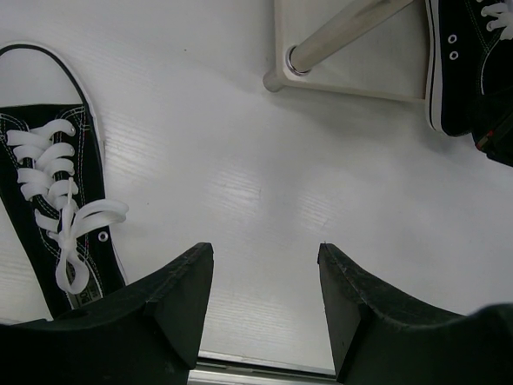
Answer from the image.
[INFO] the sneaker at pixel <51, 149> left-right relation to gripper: Left
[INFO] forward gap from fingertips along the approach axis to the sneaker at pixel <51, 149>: 4.6 in
